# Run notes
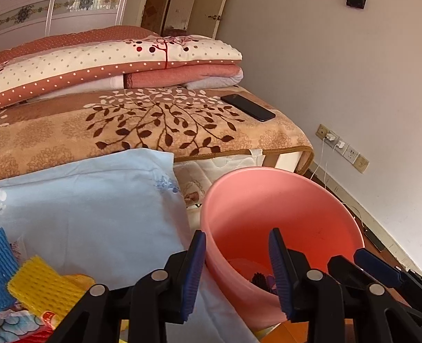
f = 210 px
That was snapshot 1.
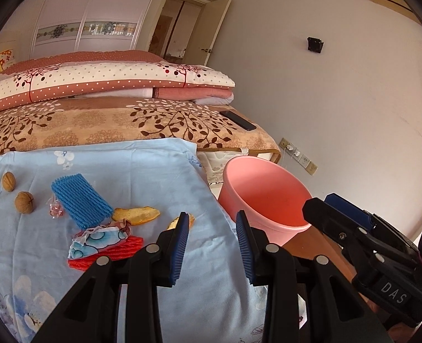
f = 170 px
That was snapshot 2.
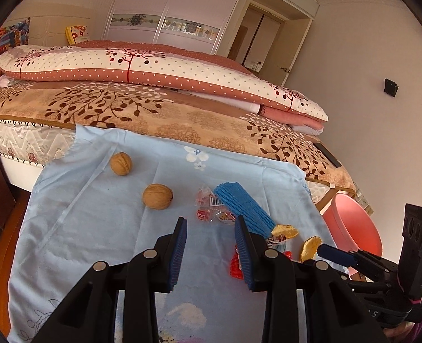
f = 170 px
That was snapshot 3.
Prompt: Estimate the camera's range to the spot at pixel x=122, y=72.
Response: approximately 45.7 cm

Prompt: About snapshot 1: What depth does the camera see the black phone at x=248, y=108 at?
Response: approximately 55.1 cm

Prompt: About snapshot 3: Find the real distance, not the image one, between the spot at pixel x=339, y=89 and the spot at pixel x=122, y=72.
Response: approximately 196.0 cm

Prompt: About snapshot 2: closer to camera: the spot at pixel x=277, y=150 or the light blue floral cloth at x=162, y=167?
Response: the light blue floral cloth at x=162, y=167

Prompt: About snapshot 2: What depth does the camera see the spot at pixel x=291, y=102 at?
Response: approximately 130.8 cm

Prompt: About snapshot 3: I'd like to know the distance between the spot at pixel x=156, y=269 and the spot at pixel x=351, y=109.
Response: approximately 190.8 cm

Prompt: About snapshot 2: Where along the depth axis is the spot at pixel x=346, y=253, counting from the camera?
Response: approximately 7.2 cm

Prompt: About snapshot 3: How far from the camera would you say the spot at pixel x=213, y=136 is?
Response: approximately 41.6 cm

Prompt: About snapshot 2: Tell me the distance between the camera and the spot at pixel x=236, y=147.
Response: approximately 55.8 cm

